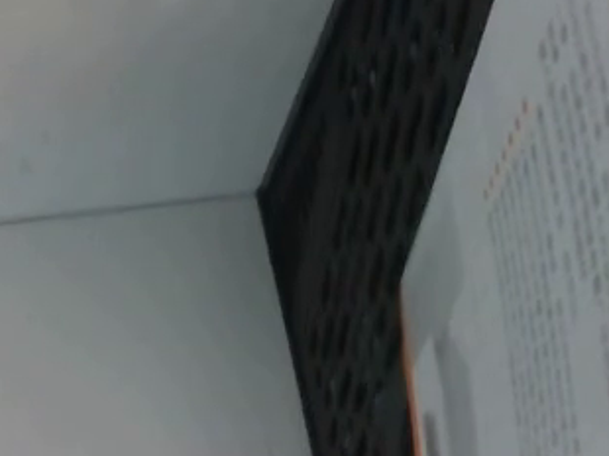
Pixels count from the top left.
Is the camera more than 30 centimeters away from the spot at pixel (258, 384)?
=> yep
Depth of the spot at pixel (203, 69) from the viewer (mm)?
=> 443 millimeters
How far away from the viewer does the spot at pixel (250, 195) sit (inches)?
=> 22.4 inches
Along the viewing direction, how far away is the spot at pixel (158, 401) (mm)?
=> 532 millimeters
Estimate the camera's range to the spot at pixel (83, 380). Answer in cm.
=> 52.9 centimeters
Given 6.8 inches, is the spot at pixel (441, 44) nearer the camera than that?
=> nope
